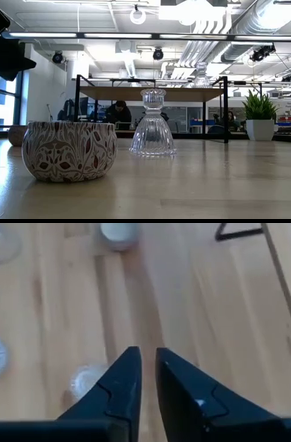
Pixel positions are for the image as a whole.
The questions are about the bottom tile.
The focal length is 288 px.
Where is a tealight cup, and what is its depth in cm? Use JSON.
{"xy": [117, 229], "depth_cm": 44.8}
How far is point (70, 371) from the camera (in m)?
0.420
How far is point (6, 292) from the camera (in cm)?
45.7
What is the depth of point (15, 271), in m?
0.466
